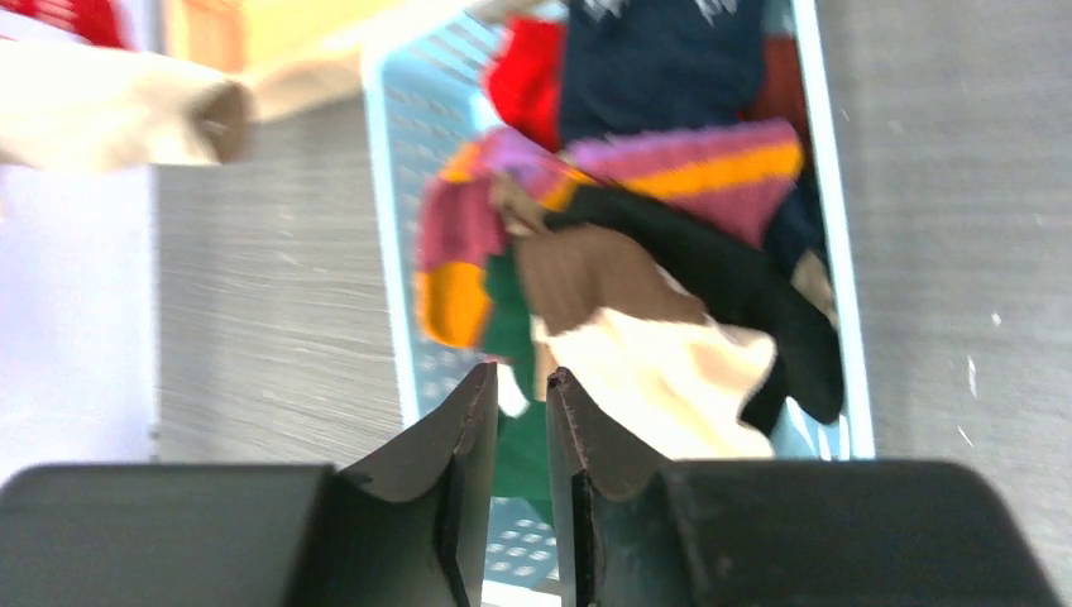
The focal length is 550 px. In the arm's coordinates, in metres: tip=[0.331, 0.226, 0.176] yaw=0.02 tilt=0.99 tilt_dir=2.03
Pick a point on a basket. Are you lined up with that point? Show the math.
Basket: pixel (430, 110)
Where the gripper would land if lowered straight down: (635, 351)
Offset right in the picture ≈ -0.134 m
Offset up in the picture ≈ 0.131 m
Picture right, in the arm's axes = (cos(yaw), sin(yaw)) = (cos(0.02), sin(0.02)) = (1.000, 0.020)
Picture up, in the arm's axes = (-sin(yaw), cos(yaw)) = (-0.020, 1.000)
Move = offset right · picture right + offset up · picture up = -0.134 · (1.000, 0.020) + 0.131 · (-0.020, 1.000) = (-0.137, 0.128) m
Goal = tip + move = (0.331, 0.226) + (-0.137, 0.128) = (0.194, 0.354) m
Distance to move = √((-0.137)² + 0.128²) = 0.187 m
Lined up (within 0.02 m)? 0.187 ≥ 0.02, so no
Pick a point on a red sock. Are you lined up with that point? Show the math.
Red sock: pixel (101, 30)
Where the gripper would land if lowered straight down: (635, 351)
Offset right in the picture ≈ -0.300 m
Offset up in the picture ≈ 0.180 m
Picture right, in the arm's axes = (cos(yaw), sin(yaw)) = (cos(0.02), sin(0.02)) = (1.000, 0.020)
Picture up, in the arm's axes = (-sin(yaw), cos(yaw)) = (-0.020, 1.000)
Move = offset right · picture right + offset up · picture up = -0.300 · (1.000, 0.020) + 0.180 · (-0.020, 1.000) = (-0.304, 0.174) m
Goal = tip + move = (0.331, 0.226) + (-0.304, 0.174) = (0.027, 0.400) m
Distance to move = √((-0.304)² + 0.174²) = 0.350 m
Lined up (within 0.02 m)? 0.350 ≥ 0.02, so no
